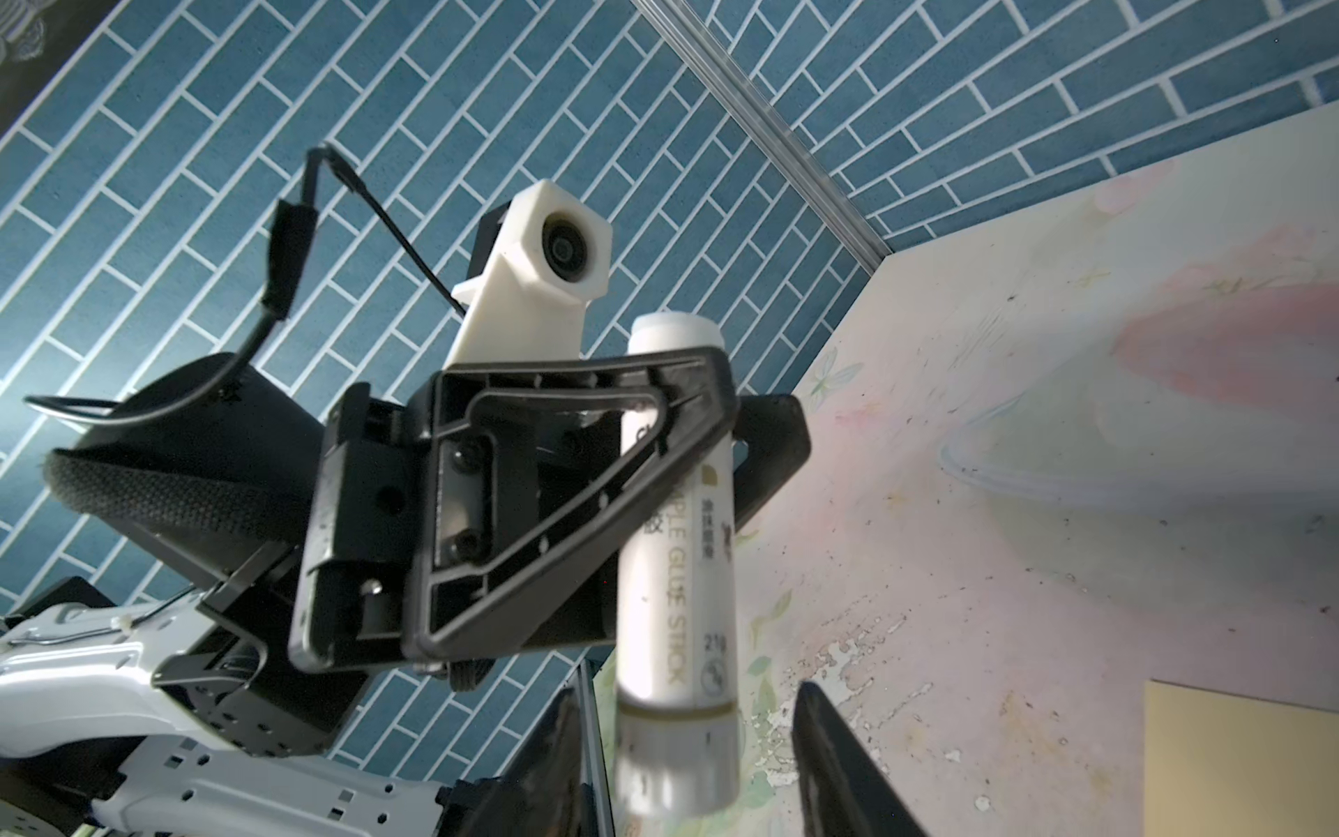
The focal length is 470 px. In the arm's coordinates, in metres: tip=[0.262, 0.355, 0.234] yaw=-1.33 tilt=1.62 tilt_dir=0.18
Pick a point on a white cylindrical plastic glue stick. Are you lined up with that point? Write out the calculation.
White cylindrical plastic glue stick: at (676, 771)
Spot straight below the gripper: (675, 708)
Error right in the image ≈ -0.001 m
Error up in the image ≈ -0.011 m
Image right, in the arm's axes = (cos(yaw), sin(yaw)) = (cos(-1.33), sin(-1.33)) = (0.238, -0.971)
Image up, in the arm's axes = (-sin(yaw), cos(yaw)) = (0.971, 0.238)
Move = error right × image right + error up × image up = -0.001 × (0.238, -0.971) + (-0.011) × (0.971, 0.238) = (-0.011, -0.002) m
Target = tip + move = (0.262, 0.355) + (-0.011, -0.002) = (0.251, 0.353) m
Length of the move = √((-0.011)² + (-0.002)²) = 0.011 m
Lined up (within 0.02 m)? 0.011 < 0.02, so yes
